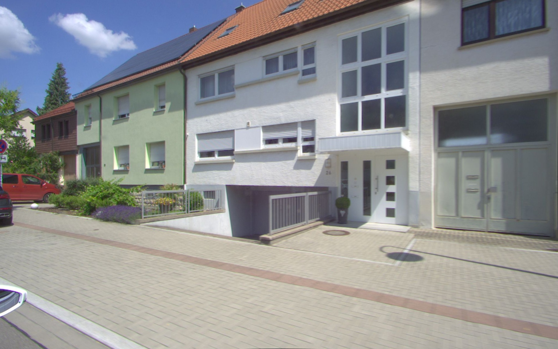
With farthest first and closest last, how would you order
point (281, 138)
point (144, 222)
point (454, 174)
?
point (281, 138), point (144, 222), point (454, 174)

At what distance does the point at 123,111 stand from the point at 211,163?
334 inches

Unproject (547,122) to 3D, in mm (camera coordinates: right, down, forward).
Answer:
(7199, -1483, 7657)

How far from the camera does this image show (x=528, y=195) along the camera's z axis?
735 centimetres

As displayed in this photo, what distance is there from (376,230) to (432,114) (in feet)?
11.9

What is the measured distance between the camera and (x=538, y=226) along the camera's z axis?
23.6 ft

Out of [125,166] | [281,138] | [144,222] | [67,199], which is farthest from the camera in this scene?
[125,166]

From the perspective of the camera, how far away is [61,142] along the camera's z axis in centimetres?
2176

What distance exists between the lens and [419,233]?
7.68 meters

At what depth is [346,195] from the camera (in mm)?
10352

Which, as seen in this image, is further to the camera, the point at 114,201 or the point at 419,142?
the point at 114,201

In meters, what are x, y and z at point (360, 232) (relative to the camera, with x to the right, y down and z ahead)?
(2.23, 1.40, 7.83)

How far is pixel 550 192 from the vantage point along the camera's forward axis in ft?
23.2

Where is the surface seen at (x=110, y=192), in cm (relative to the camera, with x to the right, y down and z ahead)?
(-740, 55, 1248)

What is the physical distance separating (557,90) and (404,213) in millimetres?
4590

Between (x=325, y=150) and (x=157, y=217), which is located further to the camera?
(x=157, y=217)

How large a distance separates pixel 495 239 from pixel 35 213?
16.6m

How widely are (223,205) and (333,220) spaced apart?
209 inches

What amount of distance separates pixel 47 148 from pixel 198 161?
17743 mm

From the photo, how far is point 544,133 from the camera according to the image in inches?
316

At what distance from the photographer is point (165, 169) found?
14.8 meters

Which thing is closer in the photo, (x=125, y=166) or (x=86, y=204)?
(x=86, y=204)

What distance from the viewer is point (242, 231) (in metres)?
13.6
